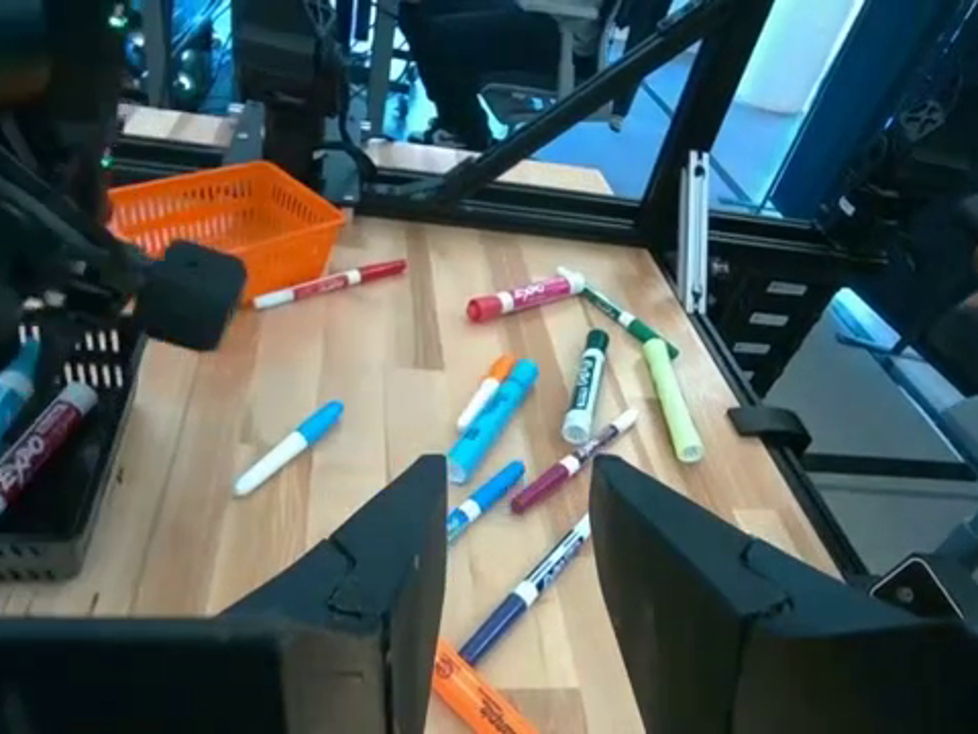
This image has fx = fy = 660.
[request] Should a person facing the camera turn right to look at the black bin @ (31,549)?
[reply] yes
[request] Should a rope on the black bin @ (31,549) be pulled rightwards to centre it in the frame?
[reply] yes
